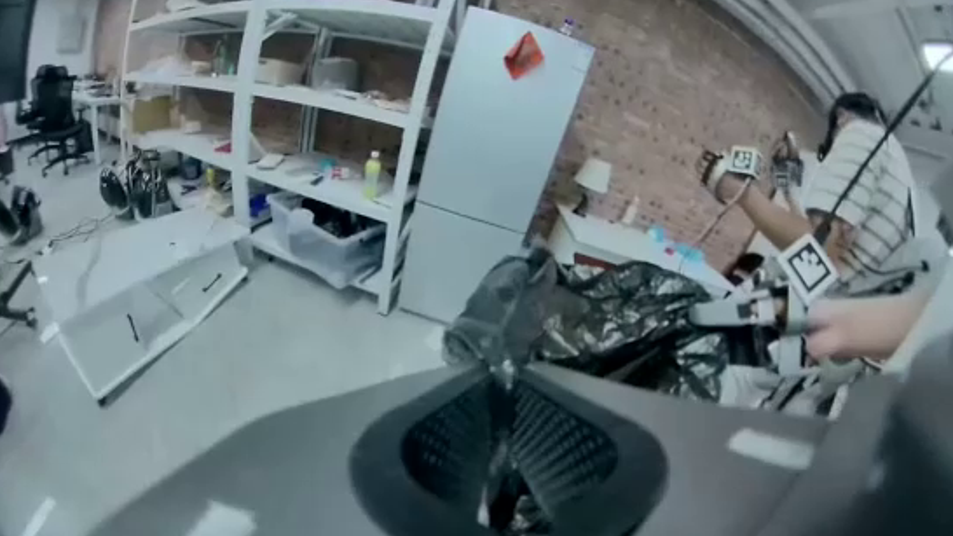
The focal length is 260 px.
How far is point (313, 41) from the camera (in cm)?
131.3
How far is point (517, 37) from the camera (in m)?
0.88
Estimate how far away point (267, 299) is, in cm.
114.9
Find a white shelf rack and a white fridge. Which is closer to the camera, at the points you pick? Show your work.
White shelf rack: pixel (431, 30), depth: about 82.6 cm
White fridge: pixel (498, 131), depth: about 103.4 cm
Compare the depths: 82.6 < 103.4
Closer: white shelf rack
